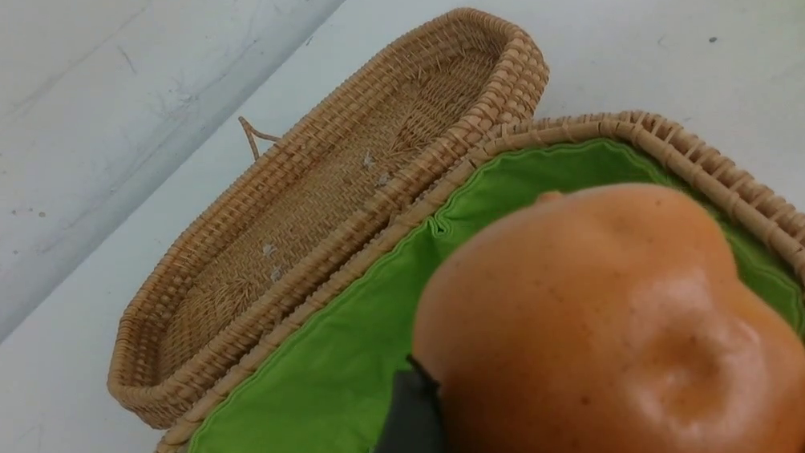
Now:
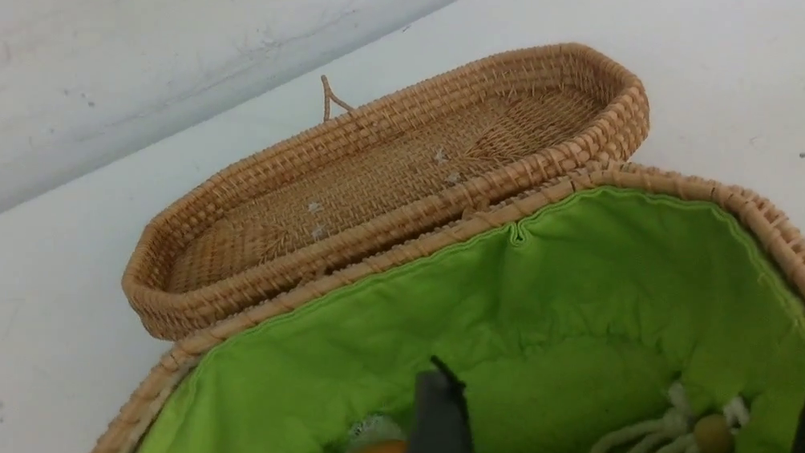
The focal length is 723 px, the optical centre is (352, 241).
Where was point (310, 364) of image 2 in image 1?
[298, 410]
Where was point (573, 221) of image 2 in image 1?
[487, 195]
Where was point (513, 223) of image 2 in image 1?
[430, 217]
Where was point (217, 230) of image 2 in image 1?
[190, 300]
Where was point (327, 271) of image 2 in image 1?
[282, 318]
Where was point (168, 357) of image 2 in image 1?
out of view
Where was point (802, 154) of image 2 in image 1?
[711, 39]
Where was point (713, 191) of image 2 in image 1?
[600, 126]
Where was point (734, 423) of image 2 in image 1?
moved
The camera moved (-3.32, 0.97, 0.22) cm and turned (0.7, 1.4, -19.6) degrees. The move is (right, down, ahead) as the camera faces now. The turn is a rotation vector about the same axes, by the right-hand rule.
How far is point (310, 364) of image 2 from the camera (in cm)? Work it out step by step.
In image 1: (298, 410)
Lens distortion: small
Without the rotation = (298, 410) rotated by (-0.7, -1.4, 19.6) degrees = (225, 389)
Disparity in x = 225 − 310 = -85 px
Pixels from centre = 225 − 352 = -127 px
Depth = (focal length × move right − pixels from centre × move ahead) ÷ disparity = (723 × (-3.32) − (-127) × 0.22) ÷ (-85) = (-2400.36 − (-27.94)) ÷ (-85) = -2372.42 ÷ (-85) = 27.9 cm
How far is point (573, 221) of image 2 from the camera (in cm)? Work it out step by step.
In image 1: (487, 195)
Lens distortion: small
Without the rotation = (487, 195) rotated by (-0.7, -1.4, 19.6) degrees = (475, 249)
Disparity in x = 475 − 573 = -98 px
Pixels from centre = 475 − 352 = 123 px
Depth = (focal length × move right − pixels from centre × move ahead) ÷ disparity = (723 × (-3.32) − 123 × 0.22) ÷ (-98) = (-2400.36 − 27.06) ÷ (-98) = -2427.42 ÷ (-98) = 24.8 cm
